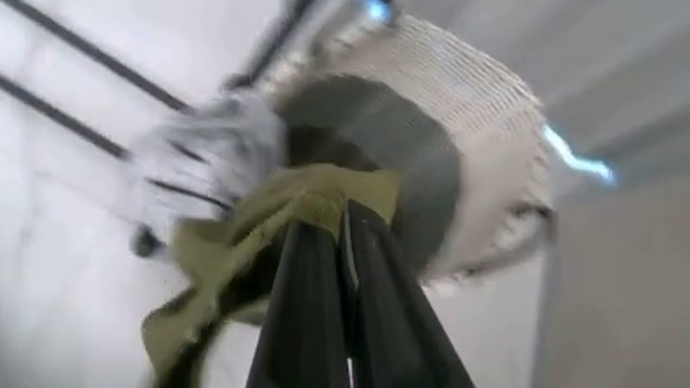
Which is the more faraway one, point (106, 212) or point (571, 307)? point (571, 307)
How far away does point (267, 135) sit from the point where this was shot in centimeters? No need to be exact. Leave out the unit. 52
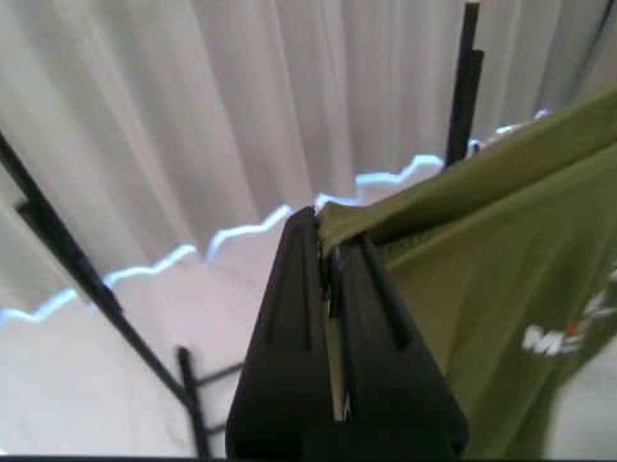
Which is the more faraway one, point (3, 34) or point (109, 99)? point (109, 99)
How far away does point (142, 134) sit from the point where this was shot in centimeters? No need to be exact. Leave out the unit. 114
